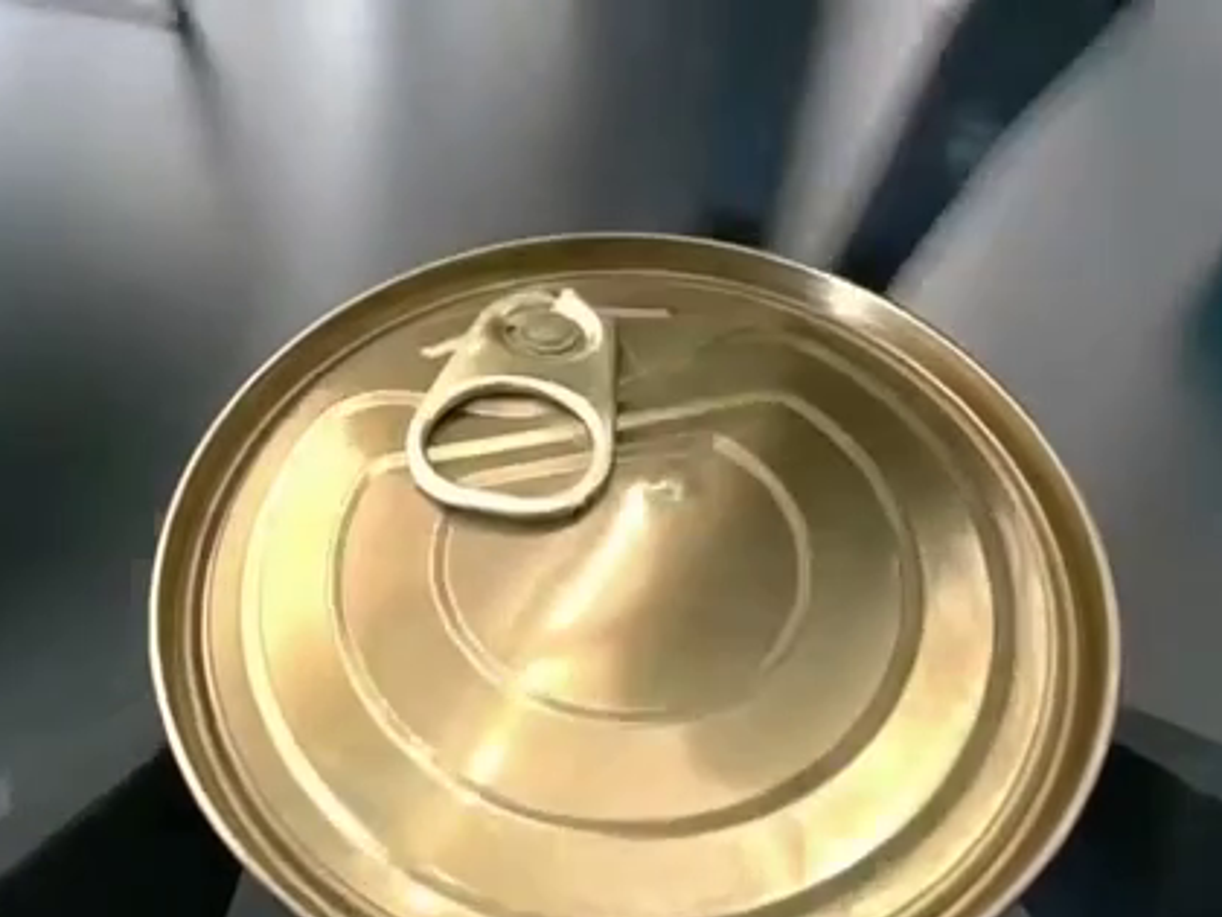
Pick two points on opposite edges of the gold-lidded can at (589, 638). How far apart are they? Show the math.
Real span ≈ 8.1 cm
Edges: (152, 634), (1115, 644)
Span in the image = √((1115 - 152)² + (644 - 634)²) = 963 px
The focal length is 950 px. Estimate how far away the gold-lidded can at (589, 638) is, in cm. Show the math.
Depth = focal length × real span / span in the image = 950 × 8.1 / 963 = 8.0 cm
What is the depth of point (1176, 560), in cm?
18.9
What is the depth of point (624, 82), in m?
0.308
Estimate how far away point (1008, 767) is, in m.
0.073
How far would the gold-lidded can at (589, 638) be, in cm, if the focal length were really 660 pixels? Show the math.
Depth = focal length × real span / span in the image = 660 × 8.1 / 963 = 5.6 cm
